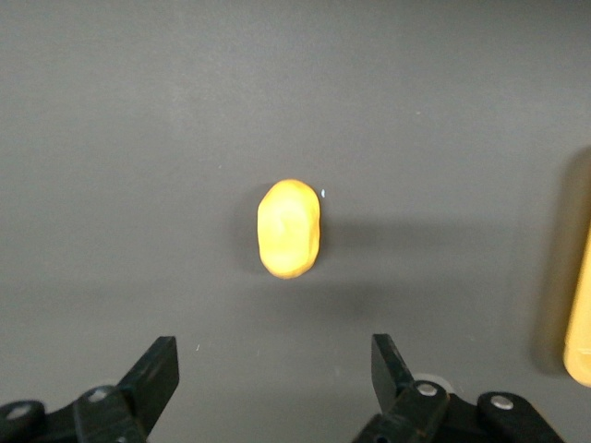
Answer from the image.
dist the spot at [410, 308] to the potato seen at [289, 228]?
Best guess: 17.8 centimetres.
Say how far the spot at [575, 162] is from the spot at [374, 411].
approx 35.1 centimetres
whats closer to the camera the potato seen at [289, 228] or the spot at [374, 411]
That's the potato seen at [289, 228].
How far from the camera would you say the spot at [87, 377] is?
40.4 centimetres, roughly.
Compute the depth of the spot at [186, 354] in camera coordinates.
Estimated at 40.2 centimetres.
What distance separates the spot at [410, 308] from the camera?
About 39.6 centimetres from the camera.
